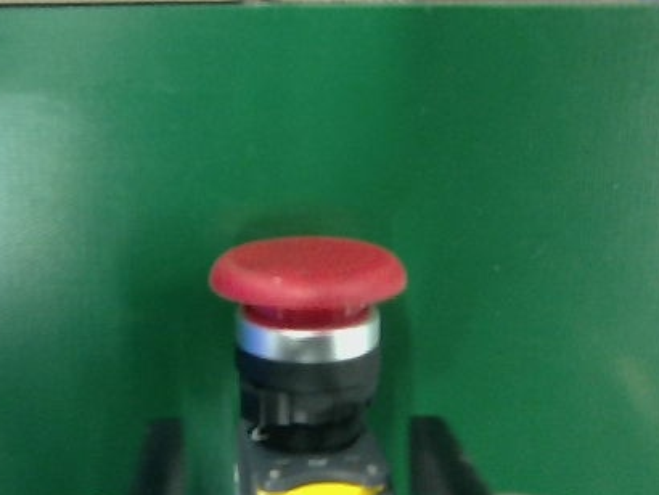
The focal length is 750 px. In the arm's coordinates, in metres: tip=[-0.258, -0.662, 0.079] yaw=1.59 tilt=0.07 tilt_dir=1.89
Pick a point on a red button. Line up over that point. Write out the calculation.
Red button: at (304, 274)
Spot straight below the gripper: (293, 462)
Gap right in the image ≈ 0.001 m
Gap up in the image ≈ 0.045 m
Image right, in the arm's axes = (cos(yaw), sin(yaw)) = (cos(1.59), sin(1.59)) = (-0.019, 1.000)
Image up, in the arm's axes = (-sin(yaw), cos(yaw)) = (-1.000, -0.019)
Move = gap right × image right + gap up × image up = 0.001 × (-0.019, 1.000) + 0.045 × (-1.000, -0.019) = (-0.045, 0.000) m
New position = tip + move = (-0.258, -0.662) + (-0.045, 0.000) = (-0.303, -0.662) m
Length of the move = √((-0.045)² + 0.000²) = 0.045 m
Lined up already (within 0.02 m)? 0.045 ≥ 0.02, so no
